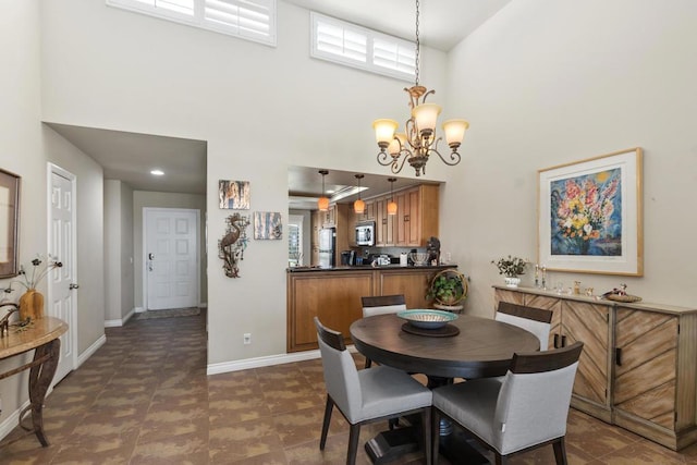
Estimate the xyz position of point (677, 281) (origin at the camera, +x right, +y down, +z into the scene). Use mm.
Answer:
(2454, 365, 2430)

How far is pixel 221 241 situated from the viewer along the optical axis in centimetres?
350

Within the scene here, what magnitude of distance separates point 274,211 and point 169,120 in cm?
139

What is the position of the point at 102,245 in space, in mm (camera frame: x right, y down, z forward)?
(-3420, 182, 4543)

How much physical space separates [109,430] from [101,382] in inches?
43.0

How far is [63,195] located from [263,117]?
2203mm

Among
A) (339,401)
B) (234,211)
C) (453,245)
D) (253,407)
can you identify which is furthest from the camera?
(453,245)

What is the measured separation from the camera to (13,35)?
2.43 m

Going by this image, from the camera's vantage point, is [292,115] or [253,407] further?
[292,115]

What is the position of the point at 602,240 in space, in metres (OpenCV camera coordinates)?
(2.25, 0.07, 2.88)

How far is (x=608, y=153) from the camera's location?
9.41ft

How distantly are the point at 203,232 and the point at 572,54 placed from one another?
653 centimetres

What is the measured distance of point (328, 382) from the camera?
211 cm

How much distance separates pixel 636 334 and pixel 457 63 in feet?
12.7

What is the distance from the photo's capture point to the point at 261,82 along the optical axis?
370cm

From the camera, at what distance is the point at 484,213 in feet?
13.7

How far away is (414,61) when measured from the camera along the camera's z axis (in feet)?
15.0

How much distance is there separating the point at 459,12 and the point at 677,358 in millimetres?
4072

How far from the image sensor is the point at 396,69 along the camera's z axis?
4.44 meters

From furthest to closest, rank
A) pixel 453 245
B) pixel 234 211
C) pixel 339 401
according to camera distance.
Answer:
1. pixel 453 245
2. pixel 234 211
3. pixel 339 401

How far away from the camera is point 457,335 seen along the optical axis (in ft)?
7.02

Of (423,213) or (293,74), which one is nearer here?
(293,74)
